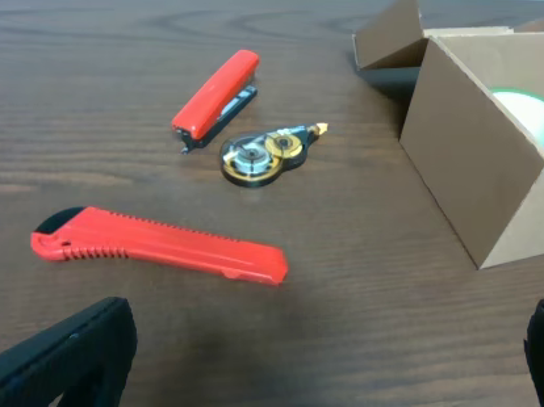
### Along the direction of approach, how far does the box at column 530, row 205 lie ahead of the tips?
Estimated 5.4 inches.

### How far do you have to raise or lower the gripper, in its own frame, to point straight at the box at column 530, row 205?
For the arm to point straight at the box at column 530, row 205, its up/down shift in the gripper's frame is 2.0 inches down.

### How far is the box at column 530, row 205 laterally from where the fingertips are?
For the box at column 530, row 205: 4.5 inches to the right.

